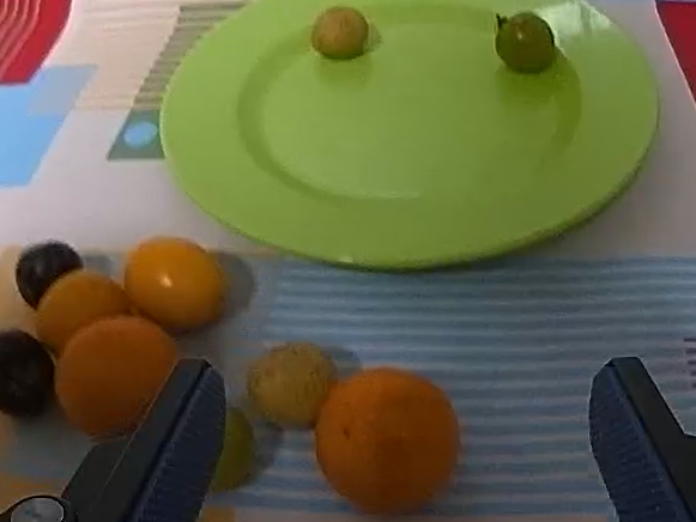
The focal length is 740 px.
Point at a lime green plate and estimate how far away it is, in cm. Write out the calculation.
Pixel: (412, 151)
Edges: (162, 137), (655, 94)
Apparent size = √((655 - 162)² + (137 - 94)²) = 495 px
True size ≈ 21.3 cm
Distance = focal length × true size / apparent size = 740 × 21.3 / 495 = 31.8 cm
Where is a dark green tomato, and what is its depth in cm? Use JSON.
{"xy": [13, 366], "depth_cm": 21.0}
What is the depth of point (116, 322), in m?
0.21
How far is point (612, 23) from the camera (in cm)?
34.9
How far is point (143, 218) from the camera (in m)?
0.29
